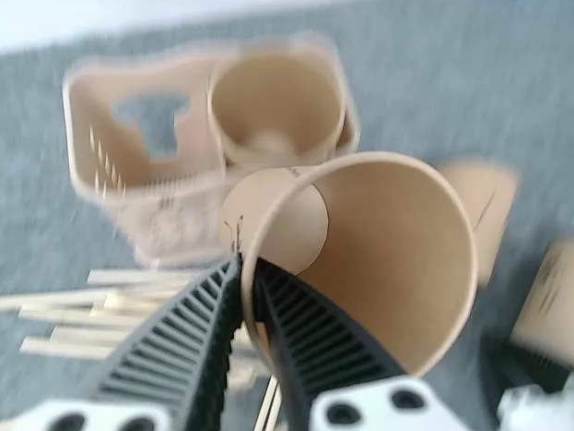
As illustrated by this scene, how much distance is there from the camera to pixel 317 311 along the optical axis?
10.5 cm

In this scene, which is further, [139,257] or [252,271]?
[139,257]

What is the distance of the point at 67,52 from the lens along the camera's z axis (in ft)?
1.162

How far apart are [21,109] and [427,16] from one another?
36.8 cm

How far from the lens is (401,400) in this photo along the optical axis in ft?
0.257

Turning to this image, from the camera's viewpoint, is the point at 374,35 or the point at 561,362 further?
the point at 374,35

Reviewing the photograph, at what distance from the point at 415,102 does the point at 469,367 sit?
22.9cm

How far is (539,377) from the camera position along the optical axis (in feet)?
0.863

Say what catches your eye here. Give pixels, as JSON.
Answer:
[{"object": "paper cup", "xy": [381, 263]}]

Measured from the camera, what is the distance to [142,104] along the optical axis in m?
0.367

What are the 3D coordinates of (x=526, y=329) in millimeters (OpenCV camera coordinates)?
(185, 87, 328)

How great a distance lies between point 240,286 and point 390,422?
0.203 ft

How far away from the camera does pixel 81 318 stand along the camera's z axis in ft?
0.986

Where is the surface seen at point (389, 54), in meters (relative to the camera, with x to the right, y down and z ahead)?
(0.093, -0.145, 0.382)

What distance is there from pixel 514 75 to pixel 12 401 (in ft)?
1.626

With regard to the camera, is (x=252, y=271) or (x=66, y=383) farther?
(x=66, y=383)

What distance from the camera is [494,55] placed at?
40.4 cm

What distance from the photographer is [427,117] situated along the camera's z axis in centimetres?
37.9
